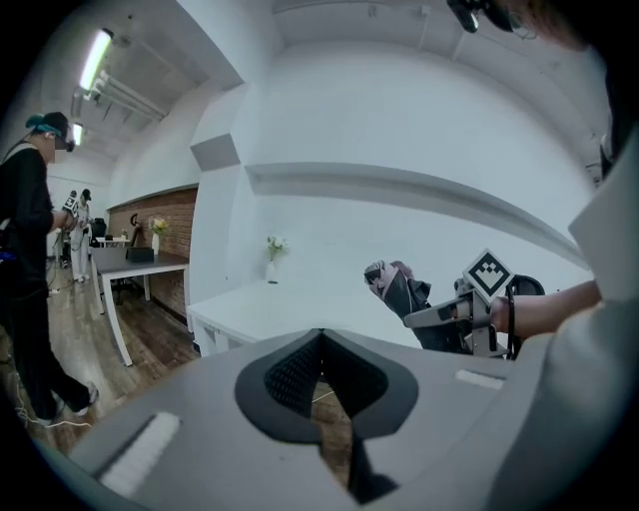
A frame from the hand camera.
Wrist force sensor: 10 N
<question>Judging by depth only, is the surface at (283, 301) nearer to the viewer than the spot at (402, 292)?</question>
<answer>nope</answer>
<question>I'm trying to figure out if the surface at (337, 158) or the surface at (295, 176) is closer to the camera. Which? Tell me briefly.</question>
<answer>The surface at (337, 158) is in front.</answer>
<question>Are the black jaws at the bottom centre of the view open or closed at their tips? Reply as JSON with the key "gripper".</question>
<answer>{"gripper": "closed"}</answer>
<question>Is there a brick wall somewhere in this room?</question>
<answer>Yes, on the left side.</answer>
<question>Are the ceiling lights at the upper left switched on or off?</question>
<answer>The ceiling lights are switched on.</answer>
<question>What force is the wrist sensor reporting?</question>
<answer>10 N</answer>
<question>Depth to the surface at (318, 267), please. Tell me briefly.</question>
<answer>Close to 0.919 m.</answer>
